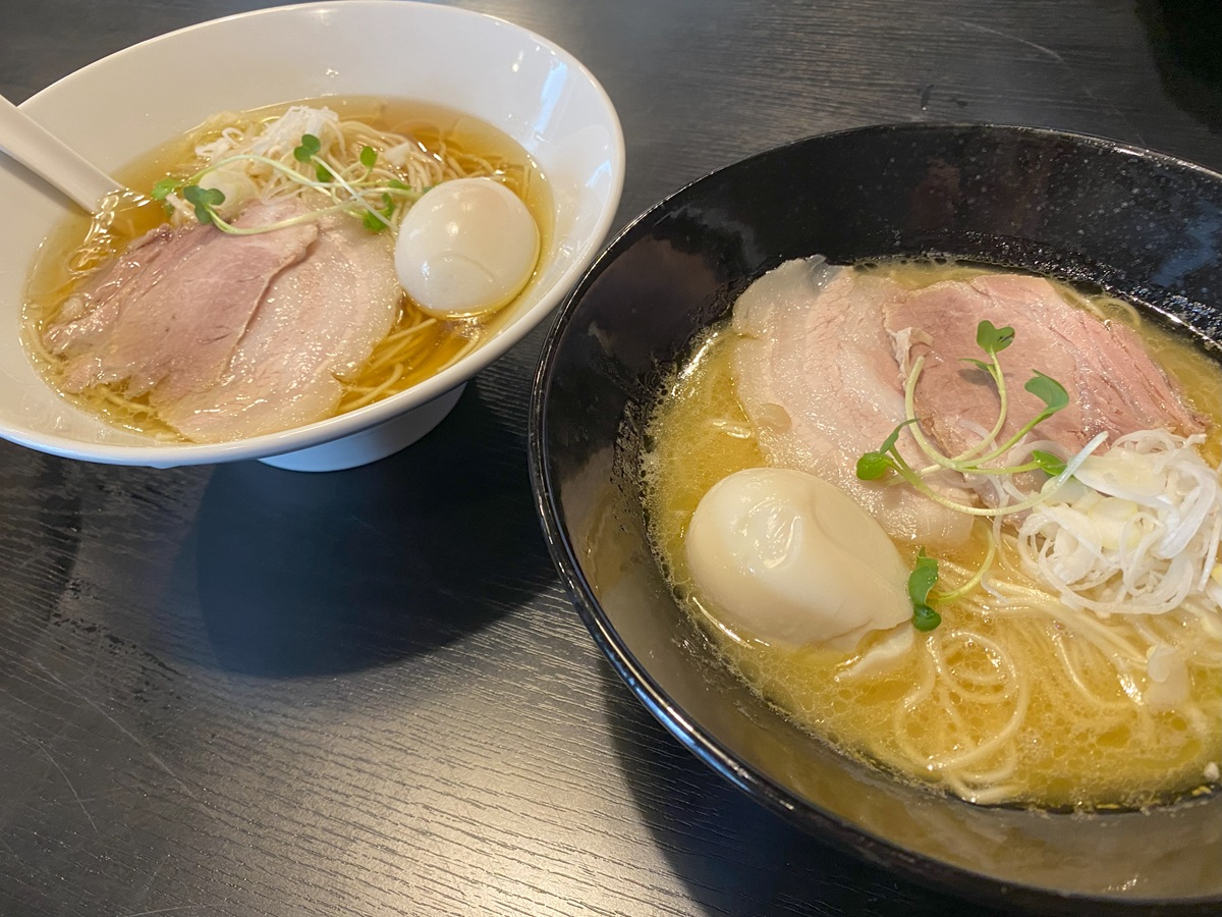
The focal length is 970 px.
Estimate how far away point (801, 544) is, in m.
0.218
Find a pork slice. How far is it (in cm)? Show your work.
Pixel: (1037, 344)
Edges: (887, 328), (1200, 418)
Size in pixels = √((1200 - 887)² + (418 - 328)²) = 326 px
Physical size ≈ 9.0 cm
Depth = focal length · physical size / size in pixels = 970 · 9.0 / 326 = 26.8 cm
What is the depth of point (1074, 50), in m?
0.412
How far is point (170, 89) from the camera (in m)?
0.339
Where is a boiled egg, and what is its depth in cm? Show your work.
Pixel: (794, 561)
Edges: (691, 518), (911, 610)
Size in pixels = √((911 - 691)² + (610 - 518)²) = 238 px
Physical size ≈ 5.5 cm
Depth = focal length · physical size / size in pixels = 970 · 5.5 / 238 = 22.4 cm
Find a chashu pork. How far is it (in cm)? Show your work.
Pixel: (234, 322)
Edges: (51, 351), (401, 289)
Size in pixels = √((401 - 51)² + (351 - 289)²) = 355 px
Physical size ≈ 10.6 cm
Depth = focal length · physical size / size in pixels = 970 · 10.6 / 355 = 29.0 cm
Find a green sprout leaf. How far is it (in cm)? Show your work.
Pixel: (922, 592)
Edges: (922, 548), (924, 630)
Size in pixels = √((924 - 922)² + (630 - 548)²) = 82 px
Physical size ≈ 1.9 cm
Depth = focal length · physical size / size in pixels = 970 · 1.9 / 82 = 22.5 cm
